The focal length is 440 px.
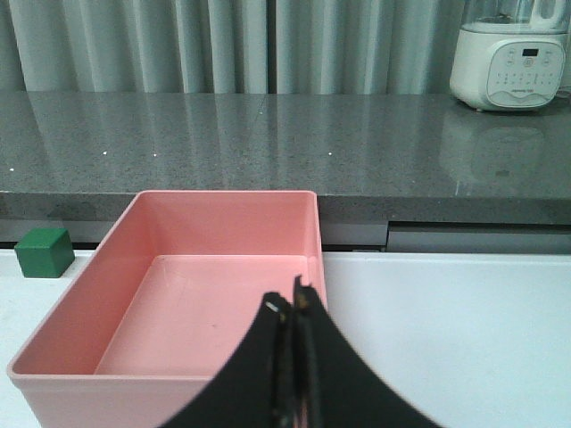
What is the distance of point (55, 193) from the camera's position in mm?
611

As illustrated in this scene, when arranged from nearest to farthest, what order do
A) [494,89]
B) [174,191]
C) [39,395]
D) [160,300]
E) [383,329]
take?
[39,395] < [383,329] < [160,300] < [174,191] < [494,89]

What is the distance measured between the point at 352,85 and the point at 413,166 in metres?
0.538

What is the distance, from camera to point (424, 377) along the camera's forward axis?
1.453ft

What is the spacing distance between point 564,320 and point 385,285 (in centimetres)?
20.4

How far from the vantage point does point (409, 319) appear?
0.517 m

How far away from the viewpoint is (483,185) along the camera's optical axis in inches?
25.05

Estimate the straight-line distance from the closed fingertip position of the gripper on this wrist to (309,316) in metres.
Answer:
0.022

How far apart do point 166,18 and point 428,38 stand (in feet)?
2.164

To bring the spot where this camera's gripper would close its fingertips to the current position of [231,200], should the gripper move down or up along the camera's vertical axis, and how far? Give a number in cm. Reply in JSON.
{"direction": "up", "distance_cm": 3.7}

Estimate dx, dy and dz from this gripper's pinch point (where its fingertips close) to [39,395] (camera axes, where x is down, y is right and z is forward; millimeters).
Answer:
(109, -182, 209)

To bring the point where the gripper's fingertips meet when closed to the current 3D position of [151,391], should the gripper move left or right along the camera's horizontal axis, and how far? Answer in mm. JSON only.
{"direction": "left", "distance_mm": 99}

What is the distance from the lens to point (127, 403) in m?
0.330

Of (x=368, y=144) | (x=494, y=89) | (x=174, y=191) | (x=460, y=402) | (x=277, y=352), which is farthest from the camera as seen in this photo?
(x=494, y=89)

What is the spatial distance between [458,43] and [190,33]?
648 millimetres

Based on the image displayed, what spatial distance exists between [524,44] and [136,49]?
902 mm

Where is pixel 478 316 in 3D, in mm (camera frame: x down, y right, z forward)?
(133, 231, 523)

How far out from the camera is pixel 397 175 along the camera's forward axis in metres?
0.668

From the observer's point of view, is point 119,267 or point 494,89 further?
point 494,89

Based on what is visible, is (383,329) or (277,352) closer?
(277,352)

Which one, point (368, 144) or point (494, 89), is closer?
point (368, 144)

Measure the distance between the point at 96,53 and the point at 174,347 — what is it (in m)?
0.937

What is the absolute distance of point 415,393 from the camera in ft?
1.400

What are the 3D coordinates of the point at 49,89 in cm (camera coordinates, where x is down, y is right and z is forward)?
(-31.0, -63.3, 120.3)

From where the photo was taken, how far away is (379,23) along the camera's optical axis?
1.081 meters

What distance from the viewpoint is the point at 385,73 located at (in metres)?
1.164

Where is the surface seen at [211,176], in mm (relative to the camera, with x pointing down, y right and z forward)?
(-42, -109, 667)
